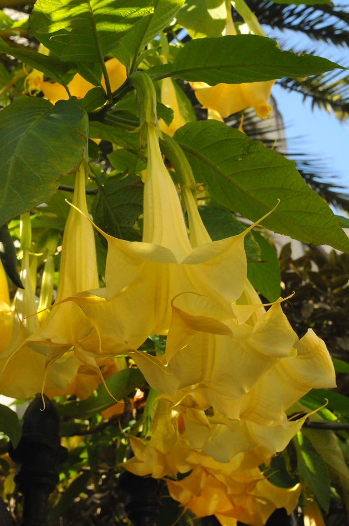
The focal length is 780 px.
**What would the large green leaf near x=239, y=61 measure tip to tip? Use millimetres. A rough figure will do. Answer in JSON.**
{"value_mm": 210}

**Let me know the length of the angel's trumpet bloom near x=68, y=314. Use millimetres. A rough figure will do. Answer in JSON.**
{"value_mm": 214}

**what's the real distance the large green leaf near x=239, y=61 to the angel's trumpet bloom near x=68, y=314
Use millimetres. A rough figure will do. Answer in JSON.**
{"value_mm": 338}

